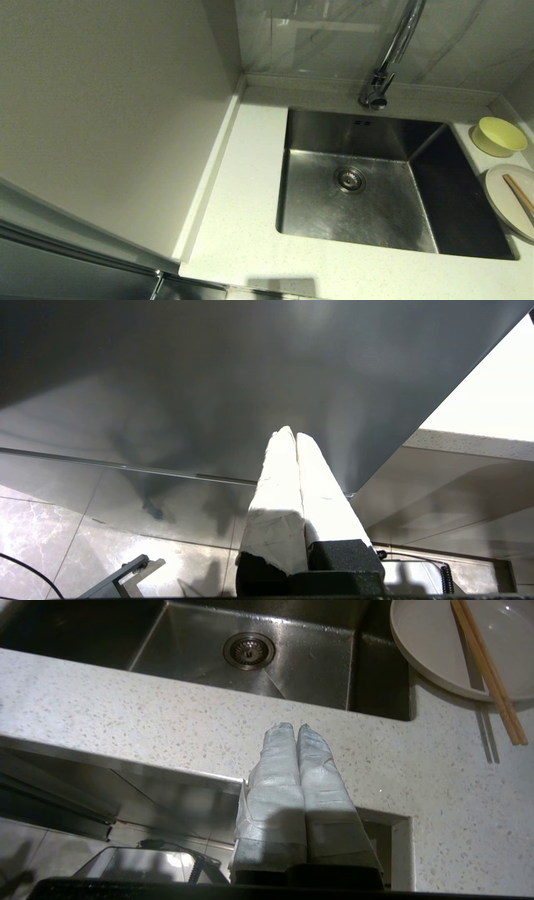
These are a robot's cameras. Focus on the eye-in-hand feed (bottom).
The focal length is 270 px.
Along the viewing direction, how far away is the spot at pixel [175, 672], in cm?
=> 57.8
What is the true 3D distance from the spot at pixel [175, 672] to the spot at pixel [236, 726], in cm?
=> 38.3
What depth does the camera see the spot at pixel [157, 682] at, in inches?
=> 11.4
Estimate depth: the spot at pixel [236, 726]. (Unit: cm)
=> 26.7
